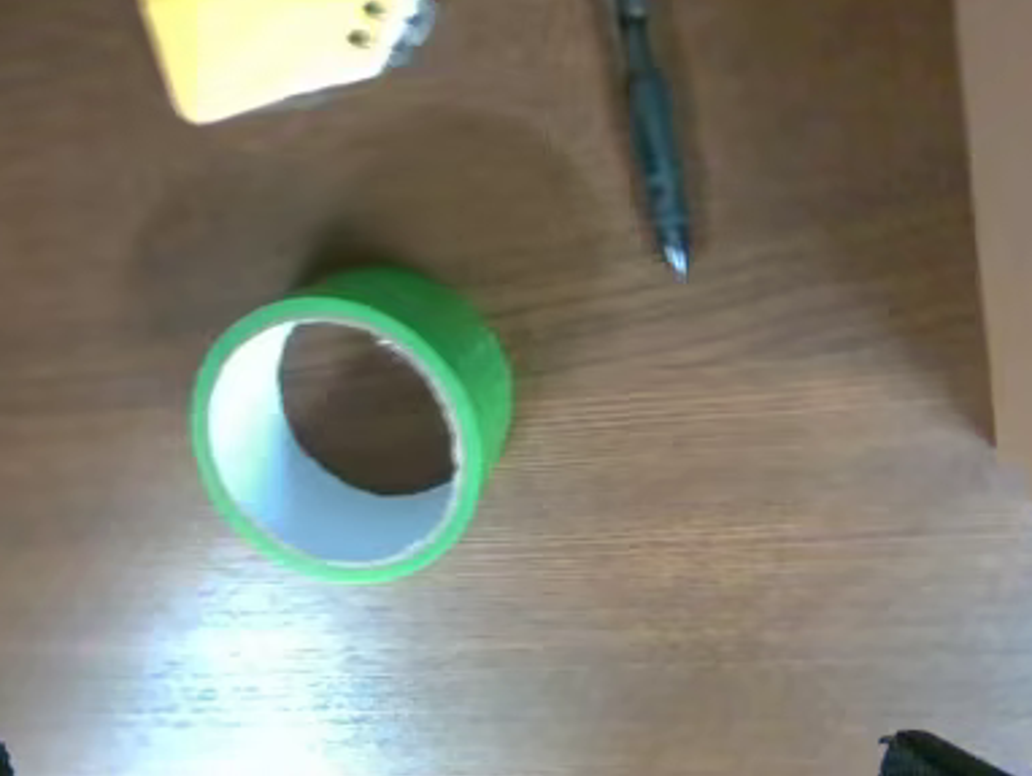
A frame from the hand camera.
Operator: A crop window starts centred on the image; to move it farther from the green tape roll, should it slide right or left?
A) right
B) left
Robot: A
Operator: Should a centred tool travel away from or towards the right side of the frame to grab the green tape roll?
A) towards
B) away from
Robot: B
